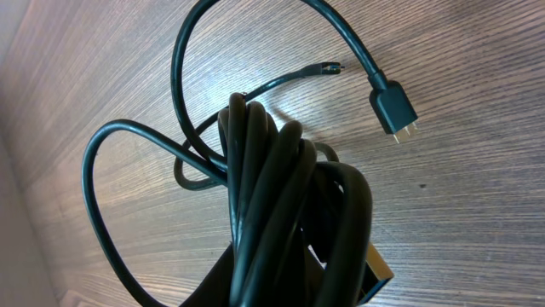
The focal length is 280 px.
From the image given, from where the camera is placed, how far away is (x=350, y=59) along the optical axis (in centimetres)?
19.5

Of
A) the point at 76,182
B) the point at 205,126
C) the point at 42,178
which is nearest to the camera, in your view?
the point at 205,126

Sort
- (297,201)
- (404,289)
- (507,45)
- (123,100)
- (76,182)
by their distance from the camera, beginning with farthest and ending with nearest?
1. (76,182)
2. (123,100)
3. (404,289)
4. (507,45)
5. (297,201)

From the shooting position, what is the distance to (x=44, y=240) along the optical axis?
27.69 inches

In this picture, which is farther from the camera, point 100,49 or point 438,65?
point 100,49

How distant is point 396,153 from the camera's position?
0.624ft

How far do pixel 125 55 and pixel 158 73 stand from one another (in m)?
0.070

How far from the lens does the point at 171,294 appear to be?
39.7 centimetres

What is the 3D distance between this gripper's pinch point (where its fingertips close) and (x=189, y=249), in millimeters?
287

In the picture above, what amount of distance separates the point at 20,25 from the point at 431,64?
69.9cm

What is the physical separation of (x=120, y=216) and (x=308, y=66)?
1.282 feet

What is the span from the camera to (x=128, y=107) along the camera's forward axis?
1.205 ft

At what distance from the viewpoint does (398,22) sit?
0.572 feet

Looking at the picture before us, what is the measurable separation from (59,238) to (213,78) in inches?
24.66

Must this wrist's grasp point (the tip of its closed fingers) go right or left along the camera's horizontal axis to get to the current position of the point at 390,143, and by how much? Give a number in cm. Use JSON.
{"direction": "right", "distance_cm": 8.4}

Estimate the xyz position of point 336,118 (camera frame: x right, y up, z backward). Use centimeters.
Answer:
(5.1, 2.6, -20.9)

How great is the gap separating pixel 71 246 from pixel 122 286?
8.06 inches

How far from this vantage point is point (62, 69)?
0.456 m

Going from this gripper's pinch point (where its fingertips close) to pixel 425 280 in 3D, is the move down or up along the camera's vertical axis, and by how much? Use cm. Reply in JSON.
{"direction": "down", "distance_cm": 5.6}

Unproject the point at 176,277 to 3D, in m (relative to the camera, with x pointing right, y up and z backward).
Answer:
(-0.128, -0.172, -0.379)

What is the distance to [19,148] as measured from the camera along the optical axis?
67.6cm

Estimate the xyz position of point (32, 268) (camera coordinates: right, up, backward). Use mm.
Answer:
(-626, -304, -723)

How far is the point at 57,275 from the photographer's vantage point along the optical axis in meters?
0.699

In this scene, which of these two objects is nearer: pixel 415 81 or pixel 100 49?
pixel 415 81

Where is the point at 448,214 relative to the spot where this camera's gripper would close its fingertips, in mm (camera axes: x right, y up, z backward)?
(117, -5, -84)

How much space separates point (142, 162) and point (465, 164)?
0.357 metres

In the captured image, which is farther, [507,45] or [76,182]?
[76,182]
